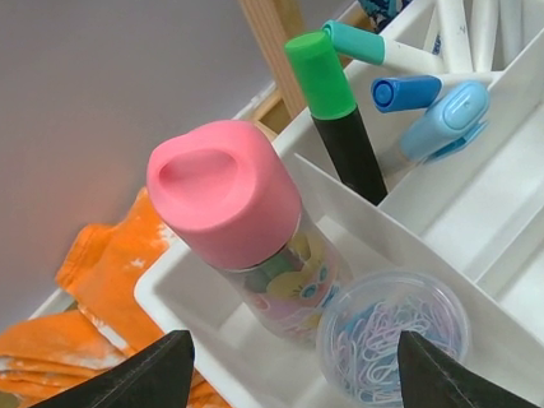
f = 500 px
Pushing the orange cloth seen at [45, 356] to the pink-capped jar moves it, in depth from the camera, closer
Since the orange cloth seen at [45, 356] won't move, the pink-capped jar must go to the left in the image to meet it.
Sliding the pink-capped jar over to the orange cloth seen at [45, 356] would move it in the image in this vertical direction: down.
